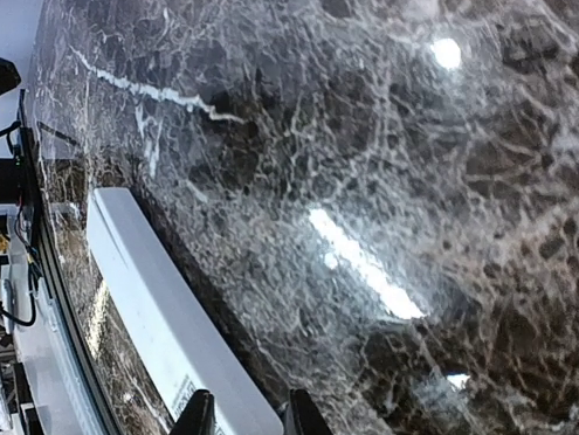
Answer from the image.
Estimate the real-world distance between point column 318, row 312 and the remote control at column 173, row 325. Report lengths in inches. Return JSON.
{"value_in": 2.3}

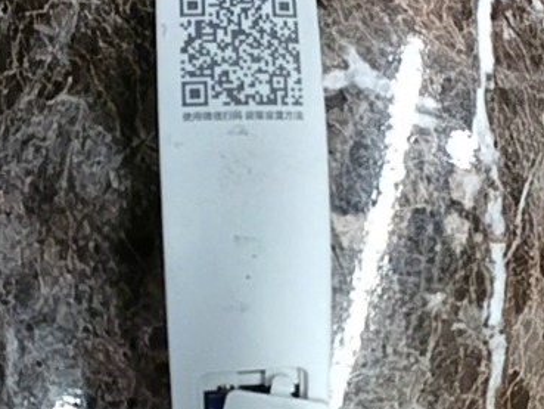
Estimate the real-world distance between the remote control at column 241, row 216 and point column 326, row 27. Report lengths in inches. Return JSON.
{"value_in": 2.3}

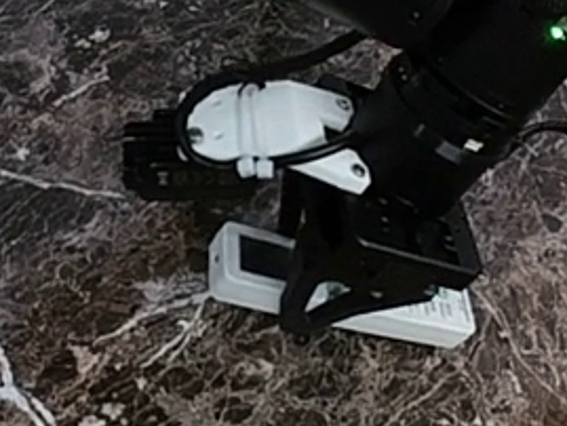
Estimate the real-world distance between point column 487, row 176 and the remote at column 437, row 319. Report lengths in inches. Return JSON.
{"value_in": 5.7}

